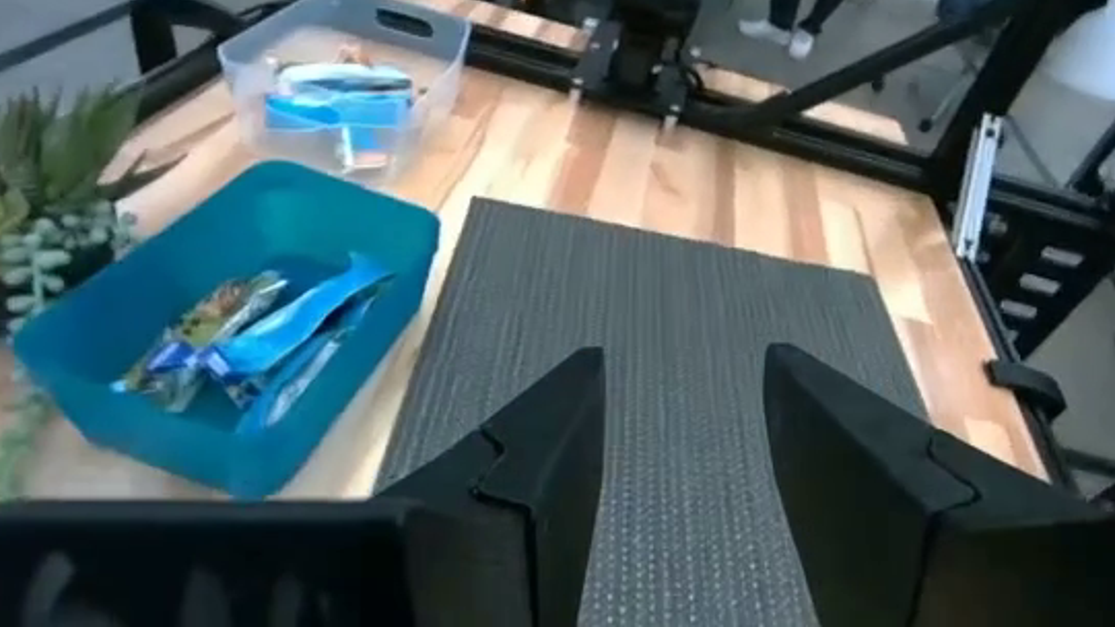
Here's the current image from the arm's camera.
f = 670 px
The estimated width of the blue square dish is 19.0 centimeters.
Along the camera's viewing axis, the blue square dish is 44.5 centimeters out.
